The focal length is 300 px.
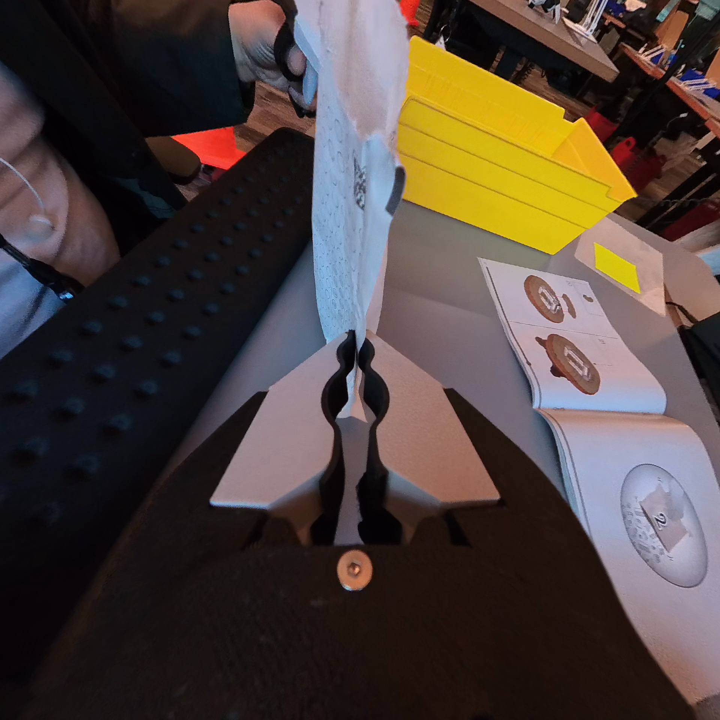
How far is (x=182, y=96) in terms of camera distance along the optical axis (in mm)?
333

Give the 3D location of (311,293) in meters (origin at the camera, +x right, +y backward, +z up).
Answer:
(-0.042, -0.263, 0.058)

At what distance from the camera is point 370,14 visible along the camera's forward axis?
0.295ft

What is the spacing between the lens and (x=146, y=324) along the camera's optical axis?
0.607 feet

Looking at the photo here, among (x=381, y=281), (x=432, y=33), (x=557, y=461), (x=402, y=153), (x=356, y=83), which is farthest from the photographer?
(x=432, y=33)

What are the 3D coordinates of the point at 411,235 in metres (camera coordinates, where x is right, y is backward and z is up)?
(0.060, -0.351, 0.144)

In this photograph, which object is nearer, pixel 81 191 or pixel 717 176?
pixel 81 191

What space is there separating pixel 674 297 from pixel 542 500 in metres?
0.635

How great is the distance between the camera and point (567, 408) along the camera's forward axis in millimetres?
287

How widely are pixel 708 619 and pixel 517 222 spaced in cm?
40.5

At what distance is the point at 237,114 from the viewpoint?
359 millimetres

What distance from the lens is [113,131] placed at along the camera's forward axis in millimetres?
263

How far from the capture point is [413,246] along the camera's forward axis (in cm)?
34.2

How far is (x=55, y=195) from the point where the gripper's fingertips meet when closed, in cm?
27.1

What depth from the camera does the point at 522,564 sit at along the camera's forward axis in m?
0.054

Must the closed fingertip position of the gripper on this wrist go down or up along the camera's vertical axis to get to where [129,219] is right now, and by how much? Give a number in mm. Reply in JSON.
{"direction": "up", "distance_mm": 145}

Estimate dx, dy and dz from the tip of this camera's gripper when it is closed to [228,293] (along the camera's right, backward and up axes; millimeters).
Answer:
(-92, -61, 34)

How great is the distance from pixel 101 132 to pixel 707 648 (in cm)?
60.8

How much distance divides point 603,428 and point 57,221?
0.480 metres

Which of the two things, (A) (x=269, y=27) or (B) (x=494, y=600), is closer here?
(B) (x=494, y=600)

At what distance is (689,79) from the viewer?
8.018 ft

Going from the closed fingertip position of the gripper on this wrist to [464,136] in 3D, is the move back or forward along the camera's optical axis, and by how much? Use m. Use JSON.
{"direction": "forward", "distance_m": 0.157}

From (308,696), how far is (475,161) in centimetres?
41.2

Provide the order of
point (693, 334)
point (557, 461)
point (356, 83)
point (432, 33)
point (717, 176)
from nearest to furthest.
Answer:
point (356, 83), point (557, 461), point (693, 334), point (432, 33), point (717, 176)

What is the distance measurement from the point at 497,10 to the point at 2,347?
1.679 meters

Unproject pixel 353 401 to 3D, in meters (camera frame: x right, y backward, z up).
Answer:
(-0.004, -0.177, -0.024)

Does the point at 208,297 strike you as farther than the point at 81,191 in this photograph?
No
